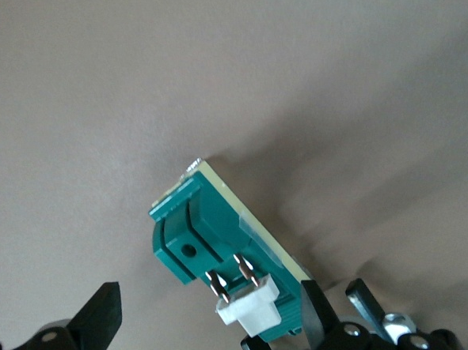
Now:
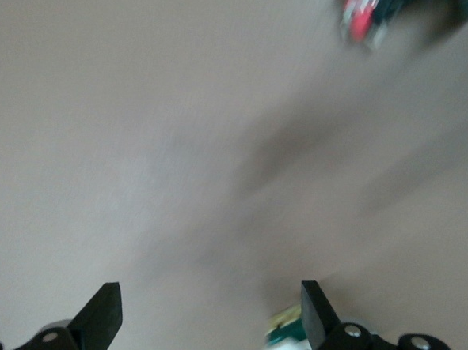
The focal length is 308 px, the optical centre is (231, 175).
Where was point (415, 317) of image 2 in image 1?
[316, 175]
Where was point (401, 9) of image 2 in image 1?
out of view
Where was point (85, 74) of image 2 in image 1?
out of view
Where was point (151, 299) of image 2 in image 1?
[34, 187]
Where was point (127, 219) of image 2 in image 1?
out of view
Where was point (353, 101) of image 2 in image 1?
out of view
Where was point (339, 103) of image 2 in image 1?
out of view
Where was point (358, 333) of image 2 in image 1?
on the gripper
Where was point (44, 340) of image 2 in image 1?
on the gripper
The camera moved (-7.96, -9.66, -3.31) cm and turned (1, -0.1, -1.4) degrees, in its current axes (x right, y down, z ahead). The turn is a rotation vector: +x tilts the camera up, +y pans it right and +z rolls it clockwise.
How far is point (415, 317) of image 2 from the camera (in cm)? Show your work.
Match in image 1: (316, 175)
Lens distortion: small
Corrected for the turn = (316, 175) rotated by (-1, 0.1, 1.4) degrees = (317, 182)
Parallax in y = 182 - 317 = -135 px
Pixels from centre = 182 - 175 = 7 px
Depth = (focal length * move down - pixels from centre * move ahead) / parallax = (308 * (-9.66) - 7 * (-3.31)) / (-135) = (-2975.28 - (-23.17)) / (-135) = -2952.11 / (-135) = 21.9 cm
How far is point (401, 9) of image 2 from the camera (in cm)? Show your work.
Match in image 1: out of view, so can't triangulate
Depth by eye ~ 14.3 cm
